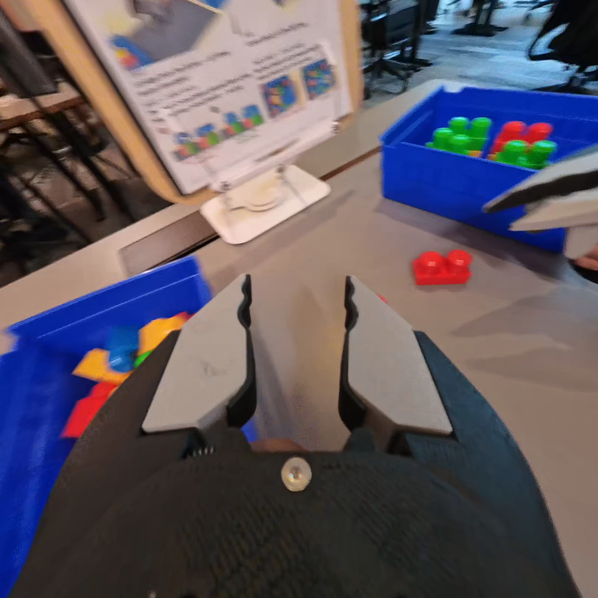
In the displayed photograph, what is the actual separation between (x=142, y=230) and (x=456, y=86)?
2.815ft

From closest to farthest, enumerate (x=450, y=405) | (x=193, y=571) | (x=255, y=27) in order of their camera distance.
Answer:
(x=193, y=571)
(x=450, y=405)
(x=255, y=27)

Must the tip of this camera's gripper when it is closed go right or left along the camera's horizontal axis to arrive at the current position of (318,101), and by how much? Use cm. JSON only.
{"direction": "right", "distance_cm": 2.7}

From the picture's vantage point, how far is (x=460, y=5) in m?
3.713

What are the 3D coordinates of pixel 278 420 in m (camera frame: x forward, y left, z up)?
(0.273, 0.023, -0.132)

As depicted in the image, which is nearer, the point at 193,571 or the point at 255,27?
the point at 193,571

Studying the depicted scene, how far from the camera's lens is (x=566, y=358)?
0.264 m

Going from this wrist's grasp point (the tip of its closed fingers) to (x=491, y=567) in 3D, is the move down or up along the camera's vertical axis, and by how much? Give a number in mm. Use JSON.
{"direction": "down", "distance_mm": 56}

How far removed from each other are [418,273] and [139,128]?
36.3 cm

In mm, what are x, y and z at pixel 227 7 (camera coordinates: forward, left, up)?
(255, 73, 296)

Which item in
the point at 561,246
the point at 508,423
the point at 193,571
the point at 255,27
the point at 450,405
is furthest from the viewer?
the point at 561,246

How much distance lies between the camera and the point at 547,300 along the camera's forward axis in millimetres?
303

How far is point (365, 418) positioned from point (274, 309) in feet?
0.953

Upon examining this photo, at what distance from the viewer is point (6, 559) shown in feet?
0.627

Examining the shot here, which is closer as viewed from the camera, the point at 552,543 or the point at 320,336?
the point at 552,543

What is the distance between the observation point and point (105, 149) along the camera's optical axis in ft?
9.101

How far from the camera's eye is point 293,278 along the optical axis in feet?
1.248

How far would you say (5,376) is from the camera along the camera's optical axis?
0.244 metres

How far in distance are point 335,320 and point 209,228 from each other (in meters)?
0.311

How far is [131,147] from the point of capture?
26.9 centimetres

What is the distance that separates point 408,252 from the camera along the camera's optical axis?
14.81 inches

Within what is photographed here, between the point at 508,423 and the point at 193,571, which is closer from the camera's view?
the point at 193,571

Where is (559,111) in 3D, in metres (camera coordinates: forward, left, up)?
(0.377, -0.392, 0.281)

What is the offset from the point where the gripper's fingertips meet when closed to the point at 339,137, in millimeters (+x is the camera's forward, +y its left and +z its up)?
(451, -97, 373)

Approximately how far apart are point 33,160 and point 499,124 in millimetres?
4208

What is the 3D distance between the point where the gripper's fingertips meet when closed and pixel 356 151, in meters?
0.526

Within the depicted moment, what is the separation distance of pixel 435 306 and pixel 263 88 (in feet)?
1.132
